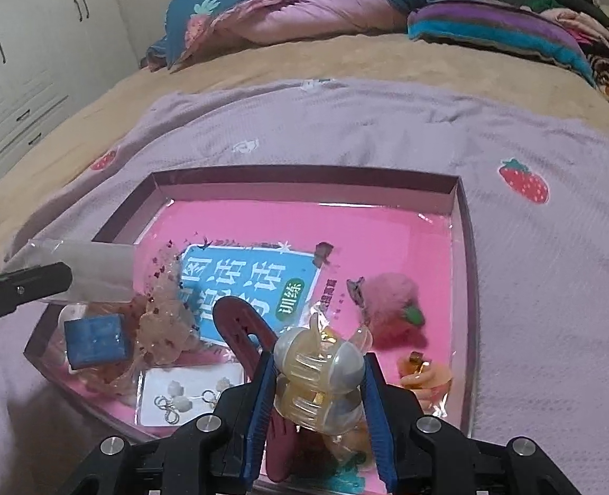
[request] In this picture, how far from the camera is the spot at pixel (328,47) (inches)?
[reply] Around 32.1 in.
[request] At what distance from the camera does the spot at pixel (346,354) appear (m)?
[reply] Close to 0.109 m.
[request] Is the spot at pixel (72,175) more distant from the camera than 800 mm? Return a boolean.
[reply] false
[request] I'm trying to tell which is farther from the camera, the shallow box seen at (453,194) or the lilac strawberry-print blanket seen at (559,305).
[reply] It would be the shallow box.
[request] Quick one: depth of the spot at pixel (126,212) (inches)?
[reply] The spot at pixel (126,212) sits about 11.4 in away.
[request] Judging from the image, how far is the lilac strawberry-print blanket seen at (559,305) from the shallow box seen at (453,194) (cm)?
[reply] ~11.8 cm
